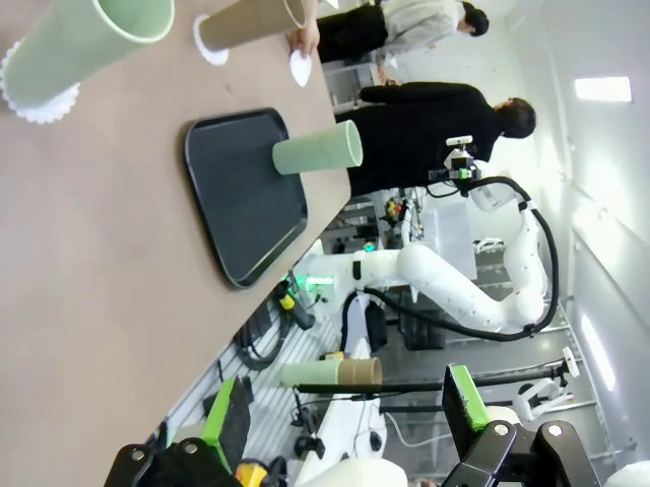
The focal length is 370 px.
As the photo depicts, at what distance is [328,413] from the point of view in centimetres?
102.6

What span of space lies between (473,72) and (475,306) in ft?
14.977

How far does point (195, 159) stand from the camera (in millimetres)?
485

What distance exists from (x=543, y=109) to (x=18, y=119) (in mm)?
4923

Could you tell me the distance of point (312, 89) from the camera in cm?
95.4

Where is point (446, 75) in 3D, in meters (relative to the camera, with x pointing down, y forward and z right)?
(-2.375, 4.485, 1.665)

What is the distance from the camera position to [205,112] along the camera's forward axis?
51.5 centimetres

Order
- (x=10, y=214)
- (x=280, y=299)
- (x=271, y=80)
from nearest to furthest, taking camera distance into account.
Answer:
1. (x=10, y=214)
2. (x=271, y=80)
3. (x=280, y=299)

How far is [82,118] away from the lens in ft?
1.022

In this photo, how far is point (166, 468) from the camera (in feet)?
0.269

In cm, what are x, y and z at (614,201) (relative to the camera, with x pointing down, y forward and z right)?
(-42.7, 254.3, 258.1)

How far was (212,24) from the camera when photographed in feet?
1.608

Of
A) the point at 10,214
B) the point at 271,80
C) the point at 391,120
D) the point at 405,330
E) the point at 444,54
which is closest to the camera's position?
the point at 10,214

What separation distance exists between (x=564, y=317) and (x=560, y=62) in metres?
2.878

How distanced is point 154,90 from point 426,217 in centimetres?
237.9

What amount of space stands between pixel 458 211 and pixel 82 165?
8.199ft

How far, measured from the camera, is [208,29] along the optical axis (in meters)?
0.495

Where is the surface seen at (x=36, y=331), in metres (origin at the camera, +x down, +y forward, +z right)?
(0.072, 0.247, -0.252)

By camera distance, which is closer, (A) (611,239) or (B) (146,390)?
(B) (146,390)

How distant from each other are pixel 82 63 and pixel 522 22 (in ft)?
17.387

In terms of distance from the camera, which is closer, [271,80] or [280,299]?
[271,80]

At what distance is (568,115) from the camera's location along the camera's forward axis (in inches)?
125.80

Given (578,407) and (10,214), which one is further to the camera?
(578,407)
